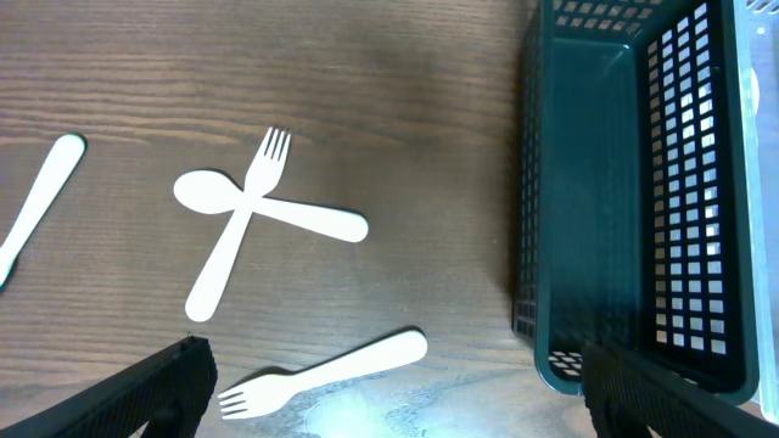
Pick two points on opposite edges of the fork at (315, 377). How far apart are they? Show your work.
Actual size ~ 16.0 cm
Opposite edges: (222, 409), (427, 341)
Size in pixels = sqrt((427 - 222)**2 + (409 - 341)**2) = 216 px
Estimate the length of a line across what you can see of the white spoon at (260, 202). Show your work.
Actual size ~ 15.9 cm
Opposite edges: (174, 185), (367, 223)
Size in pixels = sqrt((367 - 174)**2 + (223 - 185)**2) = 197 px
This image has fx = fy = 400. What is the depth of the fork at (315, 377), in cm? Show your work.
Distance = focal length * actual size / size in pixels = 400 * 16.0 / 216 = 29.6 cm
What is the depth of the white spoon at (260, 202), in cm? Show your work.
Distance = focal length * actual size / size in pixels = 400 * 15.9 / 197 = 32.3 cm
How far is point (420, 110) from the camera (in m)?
0.337
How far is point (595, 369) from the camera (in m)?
0.086
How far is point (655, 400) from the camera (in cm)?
6.6
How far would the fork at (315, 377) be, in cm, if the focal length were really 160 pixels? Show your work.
Distance = focal length * actual size / size in pixels = 160 * 16.0 / 216 = 11.9 cm
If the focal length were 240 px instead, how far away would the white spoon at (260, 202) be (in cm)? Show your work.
Distance = focal length * actual size / size in pixels = 240 * 15.9 / 197 = 19.4 cm
